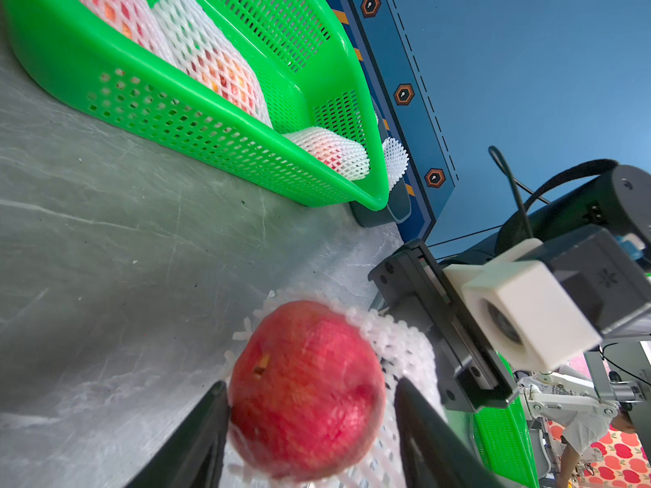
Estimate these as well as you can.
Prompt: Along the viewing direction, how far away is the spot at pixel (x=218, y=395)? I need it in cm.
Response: about 8 centimetres

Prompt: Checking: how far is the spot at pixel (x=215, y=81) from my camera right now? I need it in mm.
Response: about 202 millimetres

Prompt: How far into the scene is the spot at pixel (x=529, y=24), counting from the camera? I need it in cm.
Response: about 52 centimetres

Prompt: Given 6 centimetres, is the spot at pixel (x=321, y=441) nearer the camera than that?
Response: no

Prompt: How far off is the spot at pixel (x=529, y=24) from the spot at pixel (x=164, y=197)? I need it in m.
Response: about 0.68 metres

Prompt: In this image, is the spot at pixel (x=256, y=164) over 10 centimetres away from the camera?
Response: yes

